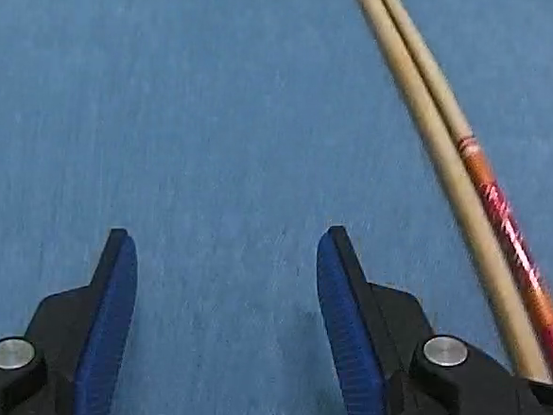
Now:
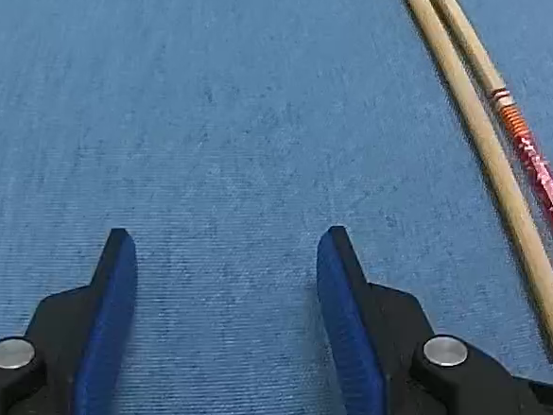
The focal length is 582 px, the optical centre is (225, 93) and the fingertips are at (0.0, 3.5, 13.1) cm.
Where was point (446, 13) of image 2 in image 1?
[418, 58]
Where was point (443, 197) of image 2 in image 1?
[416, 238]
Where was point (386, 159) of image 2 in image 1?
[359, 200]
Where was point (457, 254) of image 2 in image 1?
[428, 295]
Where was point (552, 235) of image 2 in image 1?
[516, 283]
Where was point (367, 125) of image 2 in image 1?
[341, 167]
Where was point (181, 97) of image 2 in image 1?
[160, 144]
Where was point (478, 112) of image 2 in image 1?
[448, 158]
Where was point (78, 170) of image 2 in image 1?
[58, 218]
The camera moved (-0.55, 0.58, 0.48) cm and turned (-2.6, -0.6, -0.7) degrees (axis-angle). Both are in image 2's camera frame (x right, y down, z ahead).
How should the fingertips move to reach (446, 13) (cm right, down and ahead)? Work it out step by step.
In image 1: (418, 58)
Lens distortion: too large to triangulate
Estimated depth ≈ 19.6 cm
Right of the camera ≈ 7.9 cm
Down from the camera ≈ -2.9 cm
Offset = (right, down, depth) − fingertips = (7.9, -2.9, 19.6) − (0.0, 3.5, 13.1) = (7.9, -6.4, 6.5) cm
Between the fingers? no
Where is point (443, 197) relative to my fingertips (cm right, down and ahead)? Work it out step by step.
In image 1: (416, 238)
Lens distortion: too large to triangulate
Estimated depth ≈ 15.0 cm
Right of the camera ≈ 6.0 cm
Down from the camera ≈ 2.8 cm
Offset = (right, down, depth) − fingertips = (6.0, 2.8, 15.0) − (0.0, 3.5, 13.1) = (6.0, -0.7, 1.9) cm
Between the fingers? no
